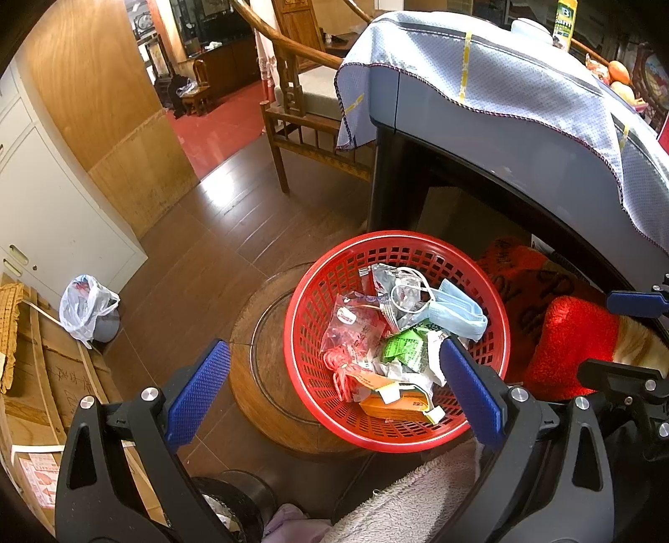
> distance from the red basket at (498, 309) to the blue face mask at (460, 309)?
Around 3.9 cm, point to point.
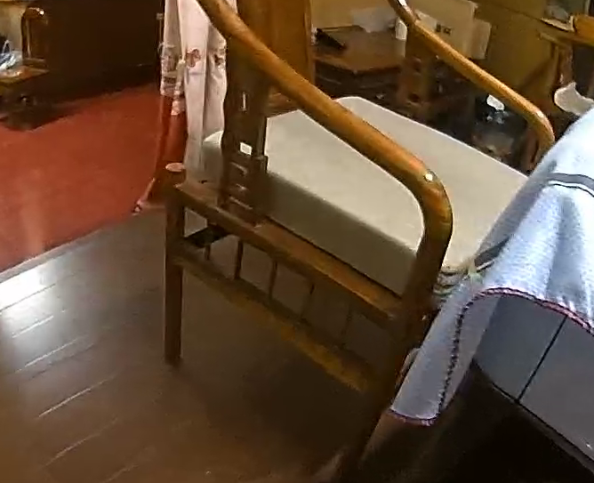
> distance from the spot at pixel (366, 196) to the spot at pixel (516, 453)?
Around 48.3 cm, point to point.
